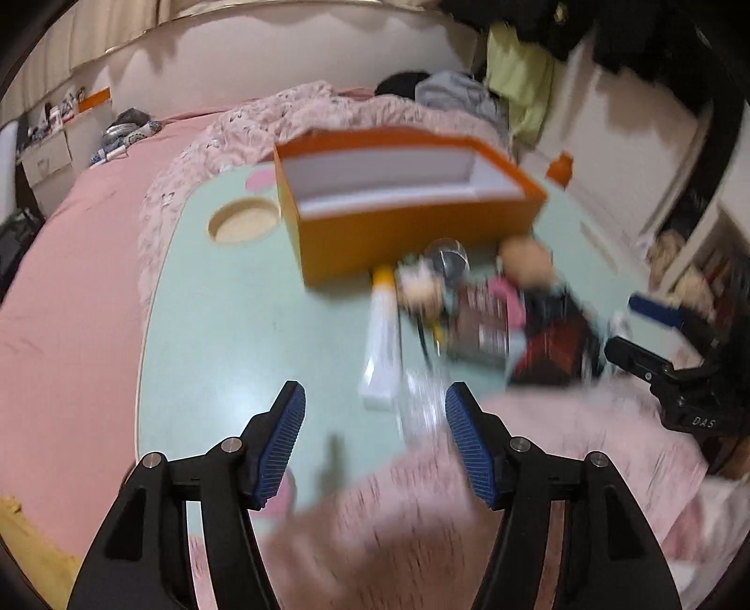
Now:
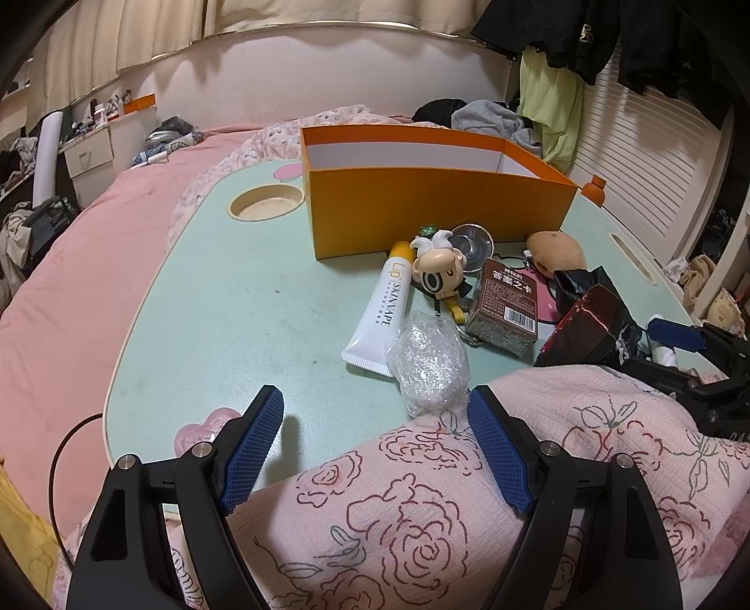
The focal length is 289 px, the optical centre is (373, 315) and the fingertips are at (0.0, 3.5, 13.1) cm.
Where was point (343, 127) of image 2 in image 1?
[317, 142]
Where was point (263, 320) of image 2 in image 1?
[268, 358]
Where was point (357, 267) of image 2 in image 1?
[344, 291]
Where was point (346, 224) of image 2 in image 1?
[332, 257]
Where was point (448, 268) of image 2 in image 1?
[430, 300]
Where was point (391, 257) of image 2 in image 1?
[376, 284]
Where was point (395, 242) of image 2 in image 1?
[377, 265]
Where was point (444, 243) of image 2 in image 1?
[426, 275]
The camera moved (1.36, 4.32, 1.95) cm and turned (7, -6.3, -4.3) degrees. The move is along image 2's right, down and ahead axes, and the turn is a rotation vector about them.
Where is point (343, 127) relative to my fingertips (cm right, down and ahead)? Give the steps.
Match in image 1: (317, 142)
Lens distortion: too large to triangulate
Depth by eye ~ 23.3 cm
Right of the camera ~ -2.8 cm
Down from the camera ~ -17.9 cm
From the fingertips = (right, down, depth) - fingertips = (-2.8, -17.9, 23.3) - (0.0, 3.5, 13.1) = (-2.8, -21.4, 10.2) cm
Would closing now pinch that exact spot? no
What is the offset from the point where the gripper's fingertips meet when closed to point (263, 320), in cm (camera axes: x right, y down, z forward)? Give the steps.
Match in image 1: (268, 358)
Lens distortion: small
With the camera's turn undone = (268, 358) rotated by (-7, 6.3, 4.3) degrees = (297, 386)
Parallax in y = 386 - 320 = 66 px
Pixels from centre = 386 - 315 = 71 px
Depth = (focal length * move down - pixels from centre * move ahead) / parallax = (289 * 4.32 - 71 * 1.95) / 66 = (1248.48 - 138.45) / 66 = 1110.03 / 66 = 16.8 cm
Right of the camera ~ -6.8 cm
Down from the camera ~ 0.3 cm
From the fingertips = (right, down, depth) - fingertips = (-6.8, 0.3, 16.8) - (0.0, 3.5, 13.1) = (-6.8, -3.2, 3.7) cm
Would closing now pinch that exact spot? no
